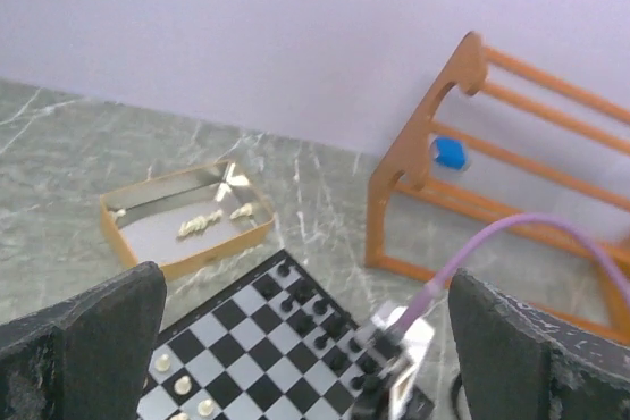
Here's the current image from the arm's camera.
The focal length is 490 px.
estimated width of the gold box (cm) = 22.7
